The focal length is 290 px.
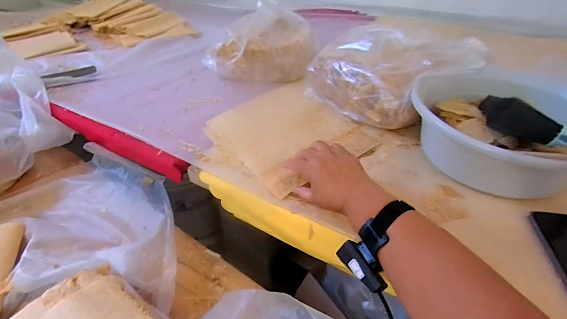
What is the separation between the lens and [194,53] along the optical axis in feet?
3.579

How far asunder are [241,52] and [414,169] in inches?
20.93

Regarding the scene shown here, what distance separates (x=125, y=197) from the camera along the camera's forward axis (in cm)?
63.6

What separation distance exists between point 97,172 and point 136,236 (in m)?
0.296

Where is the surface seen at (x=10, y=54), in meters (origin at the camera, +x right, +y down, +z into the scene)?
(-0.748, -0.289, 0.787)

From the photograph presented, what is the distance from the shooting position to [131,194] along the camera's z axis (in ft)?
2.091

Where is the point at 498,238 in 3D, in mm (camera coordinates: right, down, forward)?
(307, 112, 410)

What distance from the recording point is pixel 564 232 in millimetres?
523

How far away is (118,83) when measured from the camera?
0.876 m

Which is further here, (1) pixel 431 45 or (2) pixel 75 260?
(1) pixel 431 45

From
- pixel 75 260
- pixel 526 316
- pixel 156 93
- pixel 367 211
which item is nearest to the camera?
pixel 526 316

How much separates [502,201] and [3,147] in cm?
101.1

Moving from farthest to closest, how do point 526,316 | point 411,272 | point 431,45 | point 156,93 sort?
point 156,93, point 431,45, point 411,272, point 526,316

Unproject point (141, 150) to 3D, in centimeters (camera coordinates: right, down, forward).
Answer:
(-30.7, -1.9, 62.0)

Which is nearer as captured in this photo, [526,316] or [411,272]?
[526,316]

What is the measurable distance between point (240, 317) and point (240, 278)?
0.147m

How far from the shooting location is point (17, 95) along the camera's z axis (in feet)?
2.499

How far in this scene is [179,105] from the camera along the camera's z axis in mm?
764

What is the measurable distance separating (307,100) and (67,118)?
620mm

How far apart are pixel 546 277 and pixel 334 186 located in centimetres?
28.8

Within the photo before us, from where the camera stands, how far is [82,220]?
0.591m

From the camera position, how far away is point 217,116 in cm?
70.6

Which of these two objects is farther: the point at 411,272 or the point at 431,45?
the point at 431,45
